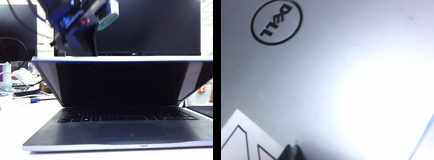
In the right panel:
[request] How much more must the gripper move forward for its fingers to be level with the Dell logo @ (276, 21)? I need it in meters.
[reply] Approximately 0.088 m.
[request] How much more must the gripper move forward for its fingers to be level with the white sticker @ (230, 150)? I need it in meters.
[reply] Approximately 0.018 m.
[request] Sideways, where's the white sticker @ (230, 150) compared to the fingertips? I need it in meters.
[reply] My estimate is 0.041 m to the left.
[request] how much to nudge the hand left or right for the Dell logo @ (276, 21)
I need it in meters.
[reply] Estimate: 0.019 m to the left.
